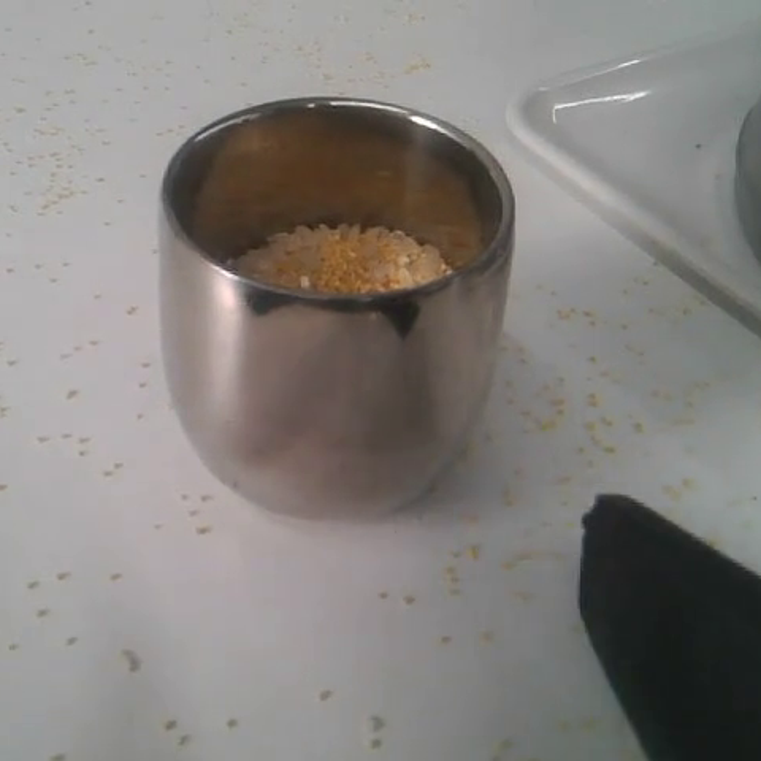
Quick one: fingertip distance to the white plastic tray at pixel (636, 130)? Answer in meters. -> 0.259
